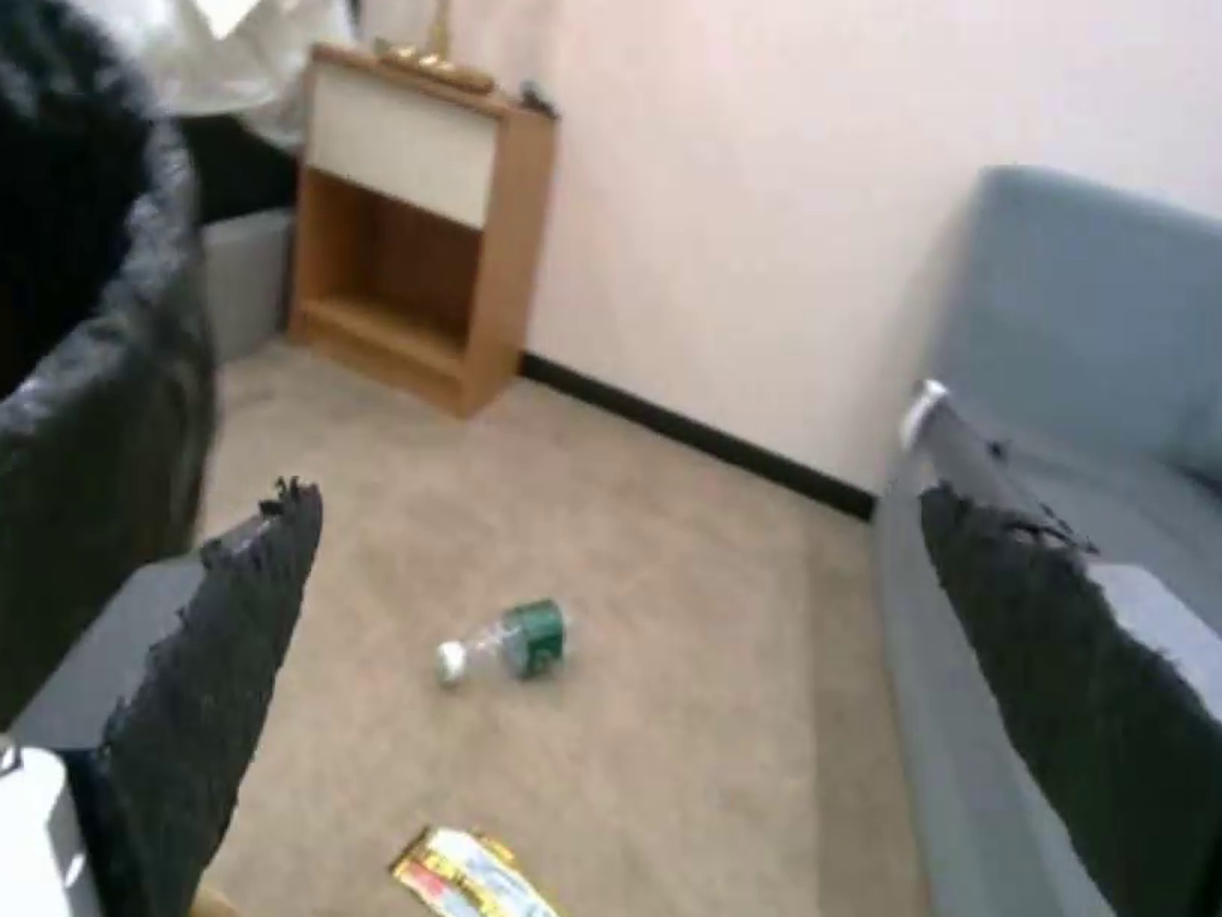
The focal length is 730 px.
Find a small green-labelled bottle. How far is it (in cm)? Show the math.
Pixel: (512, 643)
Edges: (439, 658), (565, 633)
Size in the image = sqrt((565 - 439)^2 + (658 - 633)^2) = 128 px
True size ≈ 15.2 cm
Depth = focal length * true size / size in the image = 730 * 15.2 / 128 = 86.7 cm
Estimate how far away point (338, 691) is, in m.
0.778
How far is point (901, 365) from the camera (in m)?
1.489
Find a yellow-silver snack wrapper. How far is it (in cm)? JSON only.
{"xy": [491, 904], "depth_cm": 61.7}
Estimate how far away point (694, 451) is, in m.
1.642
